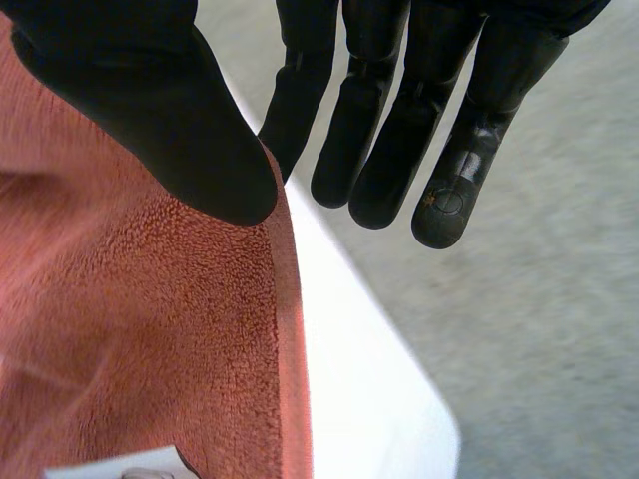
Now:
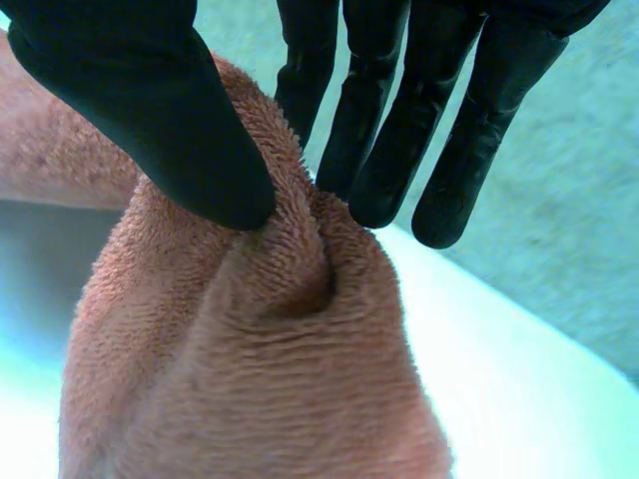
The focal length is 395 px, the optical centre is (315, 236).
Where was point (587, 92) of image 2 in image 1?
[531, 171]
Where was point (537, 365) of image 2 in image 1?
[380, 393]
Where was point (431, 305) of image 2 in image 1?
[311, 309]
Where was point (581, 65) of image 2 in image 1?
[536, 145]
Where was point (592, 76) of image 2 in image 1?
[541, 159]
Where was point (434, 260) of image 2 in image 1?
[341, 267]
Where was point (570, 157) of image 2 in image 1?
[493, 223]
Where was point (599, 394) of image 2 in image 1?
[421, 434]
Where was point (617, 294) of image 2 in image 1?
[480, 356]
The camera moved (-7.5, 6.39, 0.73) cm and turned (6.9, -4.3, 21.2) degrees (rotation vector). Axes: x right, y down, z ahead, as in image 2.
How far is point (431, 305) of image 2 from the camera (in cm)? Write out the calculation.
Match in image 1: (311, 309)
Lens distortion: small
With the camera's turn undone = (311, 309) rotated by (-6.9, 4.3, -21.2) degrees = (377, 350)
Shift in x = 377 − 431 = -54 px
Pixels from centre = 377 − 315 = 62 px
Depth = (focal length × move right − pixels from centre × move ahead) / shift = (395 × (-7.5) − 62 × 0.73) / (-54) = (-2962.5 − 45.26) / (-54) = -3007.76 / (-54) = 55.7 cm
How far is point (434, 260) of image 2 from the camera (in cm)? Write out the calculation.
Match in image 1: (341, 267)
Lens distortion: small
With the camera's turn undone = (341, 267) rotated by (-6.9, 4.3, -21.2) degrees = (390, 298)
Shift in x = 390 − 434 = -44 px
Pixels from centre = 390 − 315 = 75 px
Depth = (focal length × move right − pixels from centre × move ahead) / shift = (395 × (-7.5) − 75 × 0.73) / (-44) = (-2962.5 − 54.75) / (-44) = -3017.25 / (-44) = 68.6 cm
